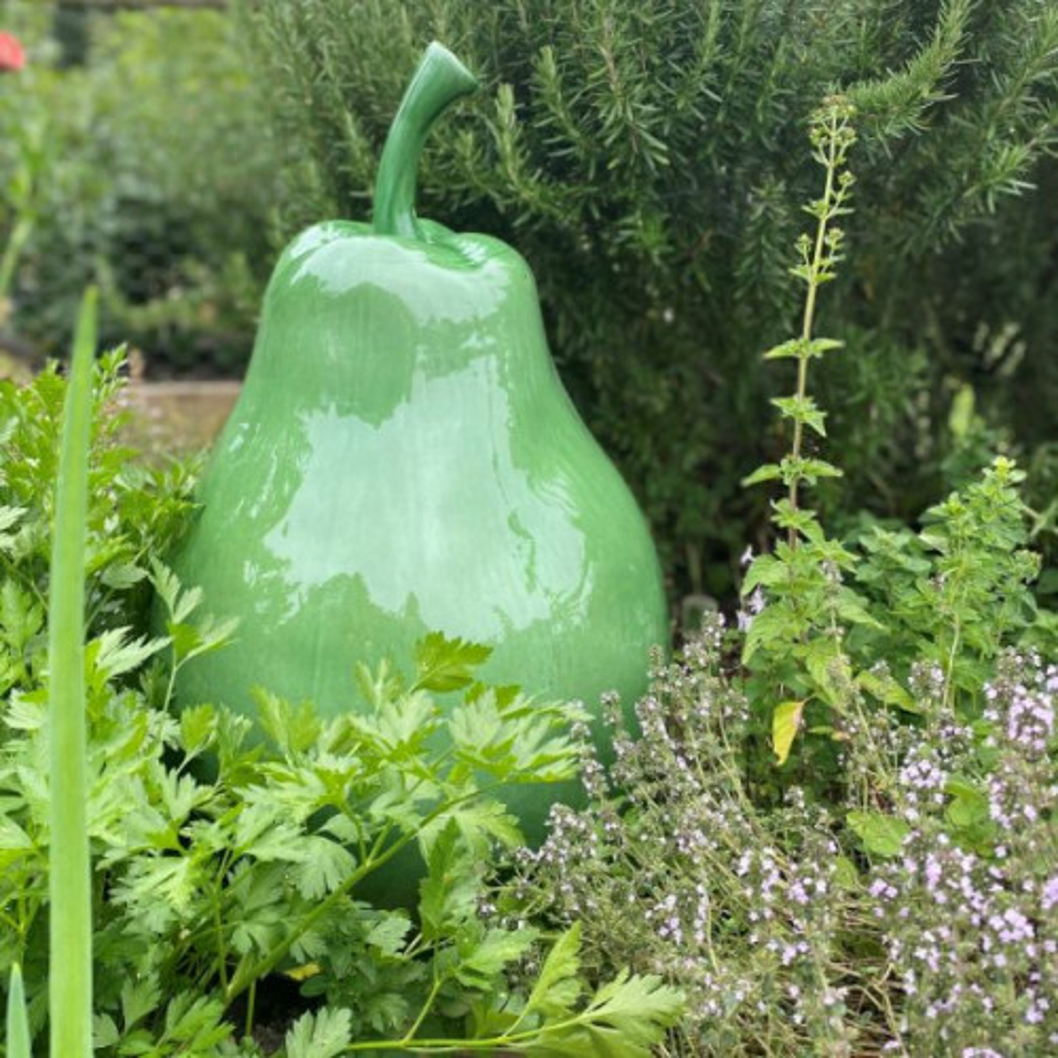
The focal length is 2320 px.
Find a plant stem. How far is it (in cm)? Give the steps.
Position in the image: (809, 318)
Endpoints: (792, 546), (830, 119)
Size in pixels = sqrt((830 - 792)^2 + (546 - 119)^2) = 429 px
Physical size: about 24.8 cm
Distance from the camera = focal length * physical size / size in pixels = 2320 * 24.8 / 429 = 134.1 cm
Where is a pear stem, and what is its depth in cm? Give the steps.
Position in the image: (413, 134)
Endpoints: (381, 233), (445, 47)
Size in pixels = sqrt((445 - 381)^2 + (233 - 47)^2) = 197 px
Physical size: about 11.9 cm
Distance from the camera = focal length * physical size / size in pixels = 2320 * 11.9 / 197 = 140.1 cm
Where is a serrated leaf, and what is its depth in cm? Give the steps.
Position in the image: (557, 978)
Endpoints: (544, 1016), (576, 923)
Size in pixels = sqrt((576 - 544)^2 + (1016 - 923)^2) = 98 px
Physical size: about 5.0 cm
Distance from the camera = focal length * physical size / size in pixels = 2320 * 5.0 / 98 = 118.4 cm
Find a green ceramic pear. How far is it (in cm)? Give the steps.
Position in the image: (415, 470)
Endpoints: (428, 51), (530, 832)
Size in pixels = sqrt((530 - 428)^2 + (832 - 51)^2) = 788 px
Physical size: about 46.0 cm
Distance from the camera = focal length * physical size / size in pixels = 2320 * 46.0 / 788 = 135.4 cm
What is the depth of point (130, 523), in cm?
136.3
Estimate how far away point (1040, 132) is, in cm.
152.8
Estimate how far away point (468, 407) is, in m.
1.356
